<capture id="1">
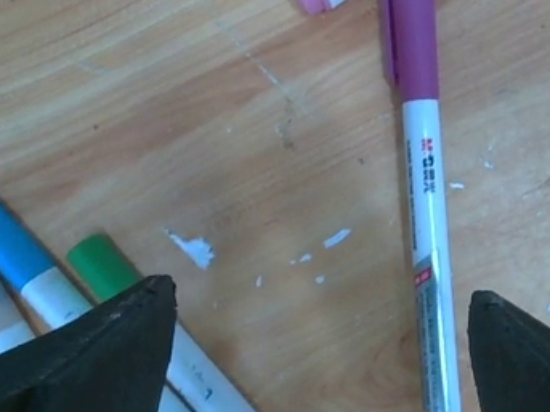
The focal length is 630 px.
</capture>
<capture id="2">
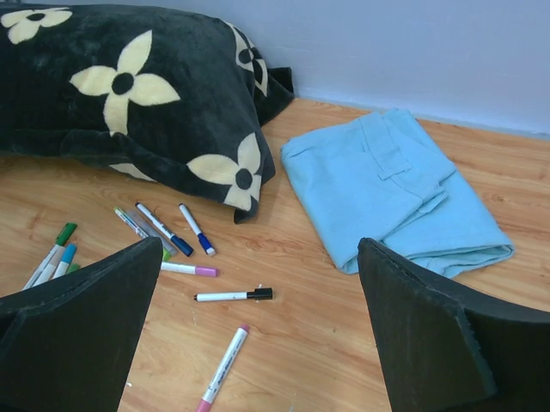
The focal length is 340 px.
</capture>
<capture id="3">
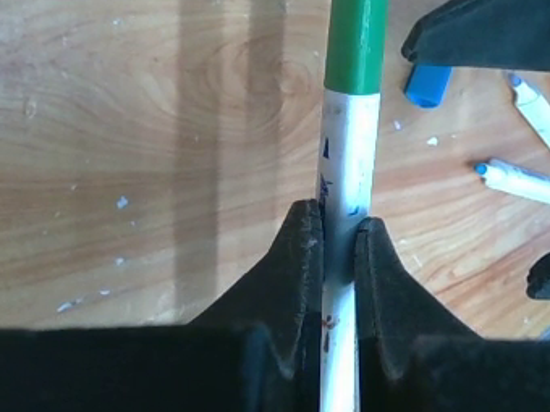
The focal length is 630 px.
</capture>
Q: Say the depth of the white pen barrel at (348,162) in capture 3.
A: 13.7 centimetres.
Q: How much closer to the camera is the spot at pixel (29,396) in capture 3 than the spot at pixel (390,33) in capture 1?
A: 14.2 centimetres.
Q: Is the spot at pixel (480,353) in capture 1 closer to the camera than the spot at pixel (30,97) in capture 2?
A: Yes.
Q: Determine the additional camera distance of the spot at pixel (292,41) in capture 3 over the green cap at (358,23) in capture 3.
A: 4.9 centimetres.
